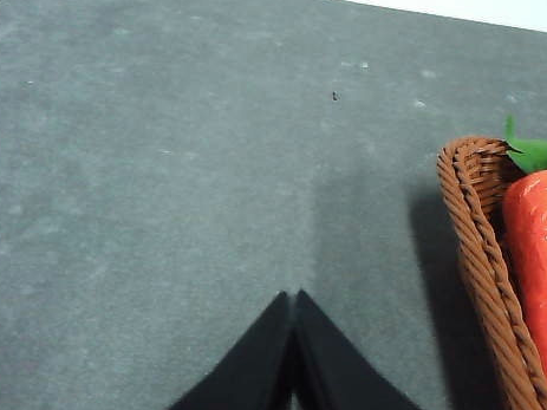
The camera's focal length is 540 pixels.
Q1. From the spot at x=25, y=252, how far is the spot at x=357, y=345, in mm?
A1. 178 millimeters

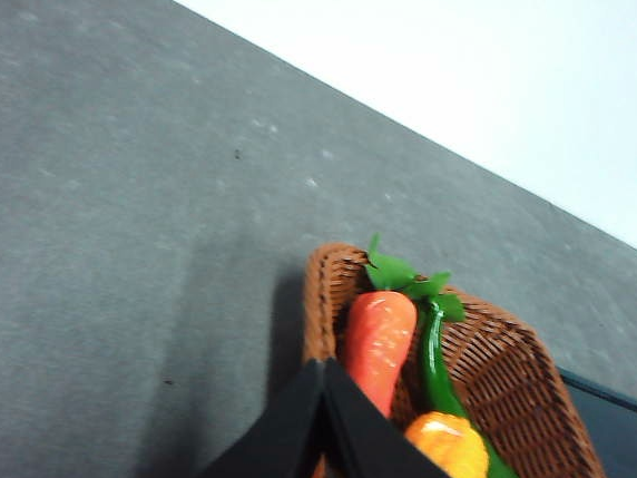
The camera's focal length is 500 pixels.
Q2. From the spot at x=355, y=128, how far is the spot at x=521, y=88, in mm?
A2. 264 millimeters

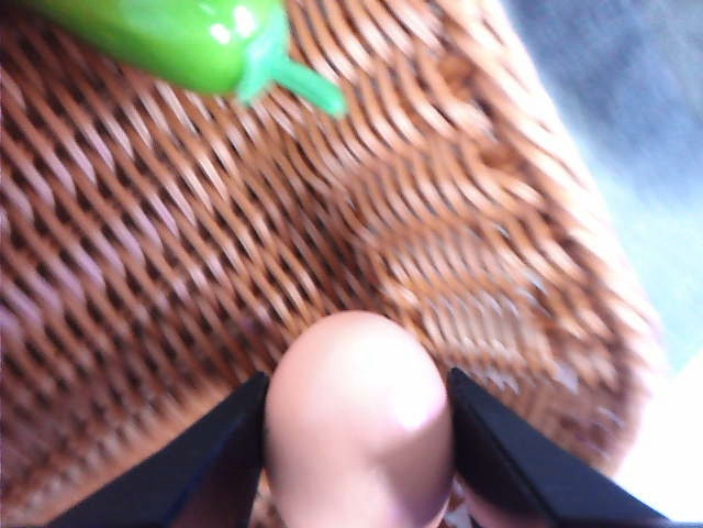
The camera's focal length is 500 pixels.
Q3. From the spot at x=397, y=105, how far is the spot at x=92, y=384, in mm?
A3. 102 millimeters

